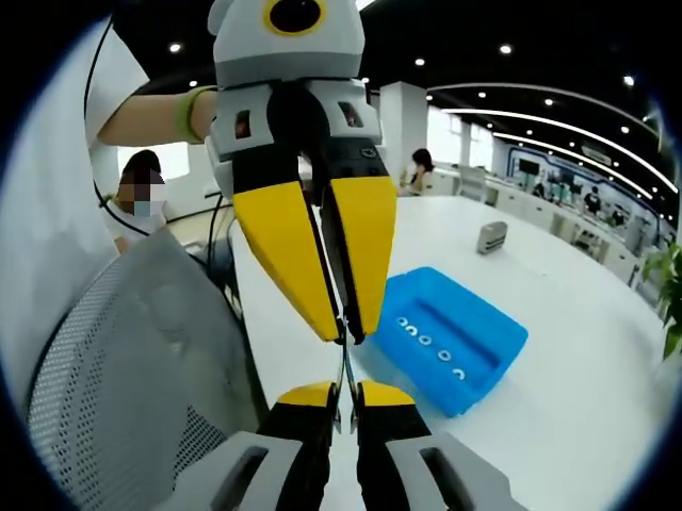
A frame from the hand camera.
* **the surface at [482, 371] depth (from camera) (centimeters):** 19.6
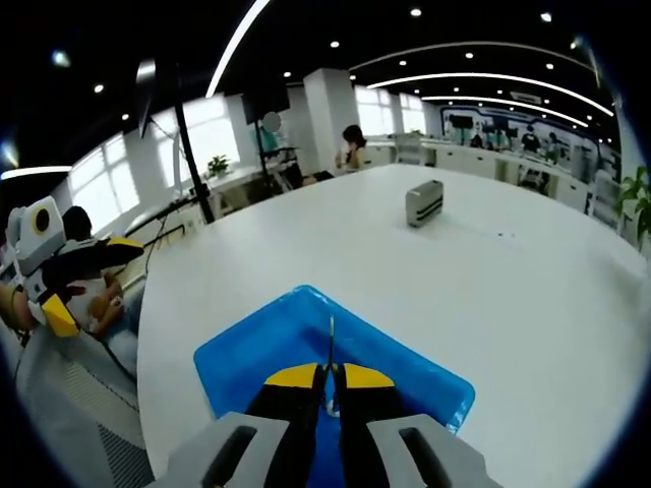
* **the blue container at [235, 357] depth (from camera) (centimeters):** 16.0
